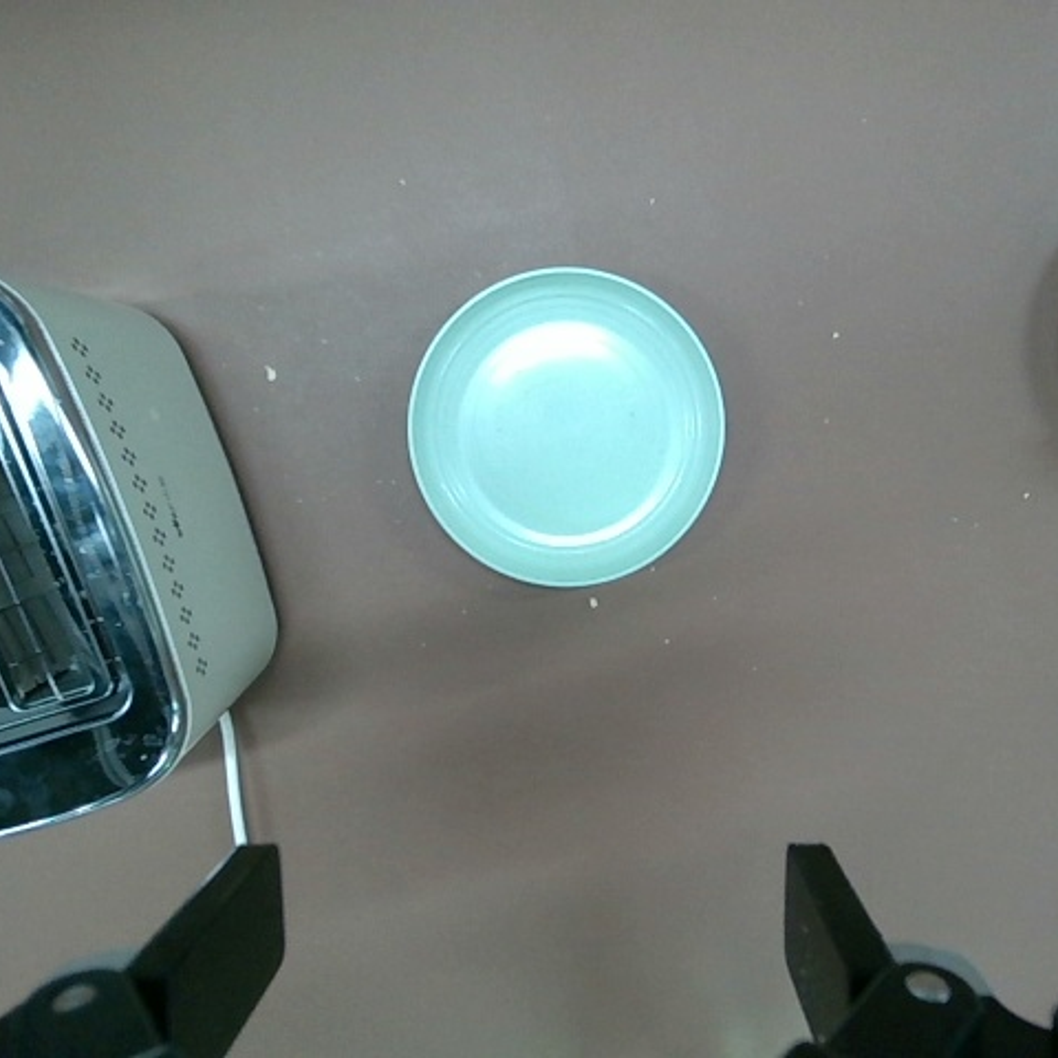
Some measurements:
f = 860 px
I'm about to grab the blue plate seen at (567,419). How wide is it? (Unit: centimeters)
Something like 19.8 centimeters.
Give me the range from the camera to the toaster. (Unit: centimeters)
It's roughly 35.8 centimeters from the lens.
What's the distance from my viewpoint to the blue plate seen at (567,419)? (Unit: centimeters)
Somewhere near 54.9 centimeters.
